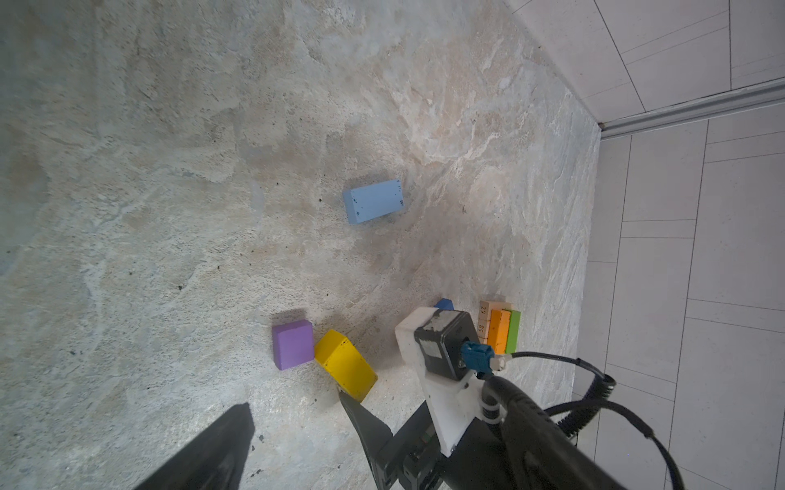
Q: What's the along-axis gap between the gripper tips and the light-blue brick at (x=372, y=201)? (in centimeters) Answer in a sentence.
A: The approach depth from the fingertips to the light-blue brick at (x=372, y=201) is about 19.0 centimeters.
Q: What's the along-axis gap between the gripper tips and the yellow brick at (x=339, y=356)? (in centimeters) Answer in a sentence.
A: The approach depth from the fingertips to the yellow brick at (x=339, y=356) is about 11.1 centimeters.
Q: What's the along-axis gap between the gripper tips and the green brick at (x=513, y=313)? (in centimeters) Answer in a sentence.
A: The approach depth from the fingertips to the green brick at (x=513, y=313) is about 26.8 centimeters.
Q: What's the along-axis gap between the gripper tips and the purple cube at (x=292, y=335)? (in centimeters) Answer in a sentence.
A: The approach depth from the fingertips to the purple cube at (x=292, y=335) is about 11.0 centimeters.
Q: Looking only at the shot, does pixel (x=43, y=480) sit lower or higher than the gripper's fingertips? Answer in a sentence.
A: In the shot, pixel (x=43, y=480) appears lower than the gripper's fingertips.
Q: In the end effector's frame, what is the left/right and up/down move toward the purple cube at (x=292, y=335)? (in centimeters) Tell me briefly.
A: Go 6.6 centimeters left and 6.0 centimeters down.
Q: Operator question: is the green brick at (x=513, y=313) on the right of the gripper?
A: yes
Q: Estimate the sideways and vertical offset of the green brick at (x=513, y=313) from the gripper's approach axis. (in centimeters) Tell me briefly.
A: The gripper should go 20.6 centimeters right and 16.2 centimeters down.
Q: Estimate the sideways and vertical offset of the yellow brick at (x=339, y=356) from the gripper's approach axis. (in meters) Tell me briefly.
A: The gripper should go 0.030 meters left and 0.082 meters down.
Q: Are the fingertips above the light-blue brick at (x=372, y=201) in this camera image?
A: No.
